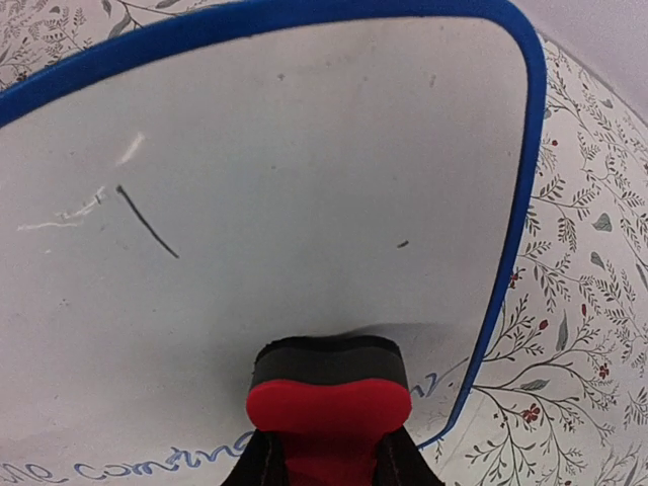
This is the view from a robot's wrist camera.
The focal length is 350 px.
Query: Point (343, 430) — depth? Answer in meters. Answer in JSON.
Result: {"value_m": 0.072}
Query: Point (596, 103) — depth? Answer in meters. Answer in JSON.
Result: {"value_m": 0.285}
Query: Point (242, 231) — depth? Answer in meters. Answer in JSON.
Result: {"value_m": 0.060}
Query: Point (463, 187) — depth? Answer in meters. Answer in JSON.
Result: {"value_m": 0.067}
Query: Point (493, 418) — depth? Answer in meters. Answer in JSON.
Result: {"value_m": 0.201}
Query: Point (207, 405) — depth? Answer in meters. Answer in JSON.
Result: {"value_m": 0.088}
